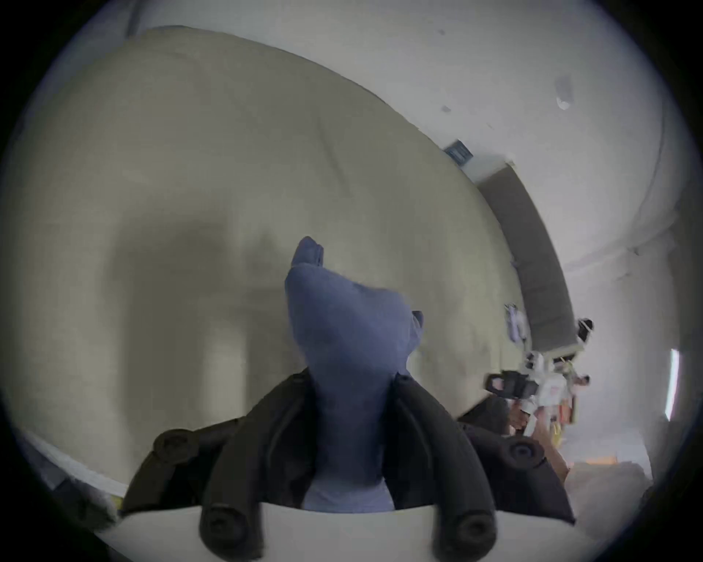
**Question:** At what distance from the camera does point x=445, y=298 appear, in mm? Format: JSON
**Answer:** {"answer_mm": 384}

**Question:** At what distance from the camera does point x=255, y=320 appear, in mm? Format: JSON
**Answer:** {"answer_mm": 178}

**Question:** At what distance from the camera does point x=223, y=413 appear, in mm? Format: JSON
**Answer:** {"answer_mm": 135}

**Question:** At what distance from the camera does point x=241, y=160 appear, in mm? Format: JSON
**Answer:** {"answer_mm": 206}

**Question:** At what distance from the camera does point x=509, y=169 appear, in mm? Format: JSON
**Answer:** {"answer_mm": 968}

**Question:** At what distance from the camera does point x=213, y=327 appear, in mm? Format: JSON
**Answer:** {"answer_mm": 154}

